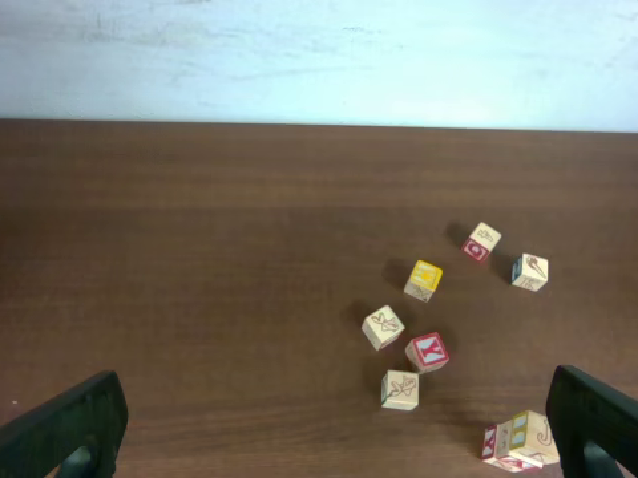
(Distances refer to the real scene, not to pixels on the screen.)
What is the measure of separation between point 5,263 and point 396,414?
17.76 inches

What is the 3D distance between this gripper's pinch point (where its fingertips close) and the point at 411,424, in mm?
366

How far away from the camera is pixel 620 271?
0.531 meters

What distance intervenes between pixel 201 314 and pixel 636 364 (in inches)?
19.18

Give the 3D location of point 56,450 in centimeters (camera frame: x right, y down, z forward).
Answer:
(-4.5, 3.6, 7.5)

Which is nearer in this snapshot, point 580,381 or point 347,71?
point 580,381

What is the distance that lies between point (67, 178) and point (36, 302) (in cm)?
17.0

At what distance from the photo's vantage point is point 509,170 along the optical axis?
0.614m

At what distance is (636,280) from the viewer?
0.525 meters

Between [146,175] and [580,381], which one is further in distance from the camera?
[146,175]

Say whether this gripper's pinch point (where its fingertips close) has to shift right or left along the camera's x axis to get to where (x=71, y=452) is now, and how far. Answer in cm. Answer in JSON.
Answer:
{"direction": "left", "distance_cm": 4.8}

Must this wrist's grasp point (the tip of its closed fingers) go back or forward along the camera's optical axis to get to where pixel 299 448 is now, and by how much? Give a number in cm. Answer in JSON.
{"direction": "forward", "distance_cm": 30.8}

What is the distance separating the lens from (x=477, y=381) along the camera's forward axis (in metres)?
0.444

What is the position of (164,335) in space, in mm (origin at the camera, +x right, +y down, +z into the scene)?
(-160, 100, 455)

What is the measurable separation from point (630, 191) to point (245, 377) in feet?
1.959

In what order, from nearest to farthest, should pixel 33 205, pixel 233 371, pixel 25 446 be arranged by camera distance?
pixel 25 446, pixel 233 371, pixel 33 205

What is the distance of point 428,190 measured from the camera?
583mm

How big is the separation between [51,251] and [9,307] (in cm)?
7.1

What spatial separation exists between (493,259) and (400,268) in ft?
0.400

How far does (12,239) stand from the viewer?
505 millimetres

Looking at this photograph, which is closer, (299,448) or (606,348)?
(299,448)

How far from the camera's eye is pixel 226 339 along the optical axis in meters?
0.456

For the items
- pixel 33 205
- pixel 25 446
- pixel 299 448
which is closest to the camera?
pixel 25 446

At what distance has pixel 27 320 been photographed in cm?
45.5

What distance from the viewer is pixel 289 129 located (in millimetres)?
629

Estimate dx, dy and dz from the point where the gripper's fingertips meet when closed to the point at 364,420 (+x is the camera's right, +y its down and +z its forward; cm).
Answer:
(4.2, 14.3, 32.3)

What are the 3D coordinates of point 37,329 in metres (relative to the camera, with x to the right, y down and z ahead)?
(-0.286, 0.093, 0.450)
